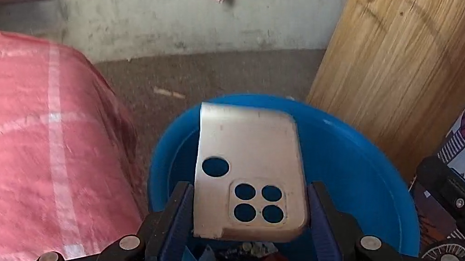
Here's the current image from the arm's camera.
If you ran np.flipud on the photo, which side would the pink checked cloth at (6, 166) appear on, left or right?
Left
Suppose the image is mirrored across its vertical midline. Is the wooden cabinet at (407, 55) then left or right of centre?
Left
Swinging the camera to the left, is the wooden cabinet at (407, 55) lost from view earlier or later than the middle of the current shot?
Earlier
